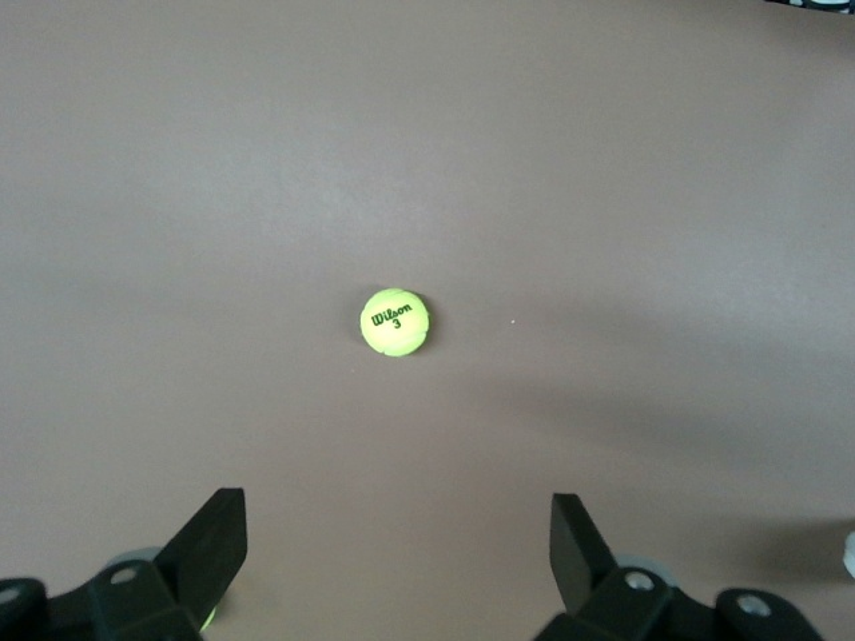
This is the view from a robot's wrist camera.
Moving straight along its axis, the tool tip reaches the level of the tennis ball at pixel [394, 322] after 34 centimetres.
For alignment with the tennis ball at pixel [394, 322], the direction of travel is left.
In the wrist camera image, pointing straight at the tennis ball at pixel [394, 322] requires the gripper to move up.
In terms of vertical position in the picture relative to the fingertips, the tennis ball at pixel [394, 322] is further up.
